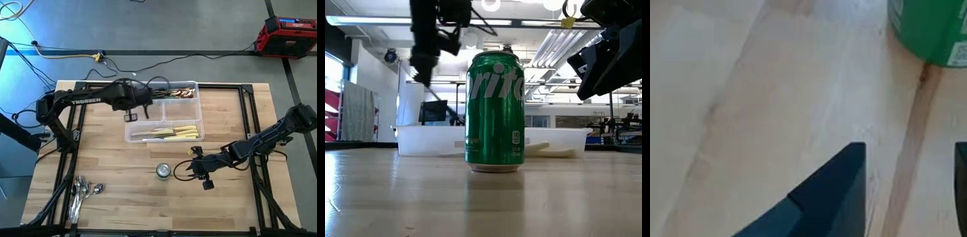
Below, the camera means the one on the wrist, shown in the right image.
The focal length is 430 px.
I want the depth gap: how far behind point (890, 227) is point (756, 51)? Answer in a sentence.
Relative to point (890, 227), point (756, 51) is further back by 39 mm.
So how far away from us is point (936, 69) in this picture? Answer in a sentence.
Along the camera's viewing axis, point (936, 69) is 206 mm out.
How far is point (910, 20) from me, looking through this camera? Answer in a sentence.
Along the camera's viewing axis, point (910, 20) is 179 mm out.
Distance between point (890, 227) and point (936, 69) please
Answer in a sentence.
The 3D distance between point (890, 227) and point (936, 69) comes to 79 mm.
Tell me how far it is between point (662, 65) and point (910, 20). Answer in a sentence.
A straight line from point (662, 65) to point (910, 20) would be 125 mm long.
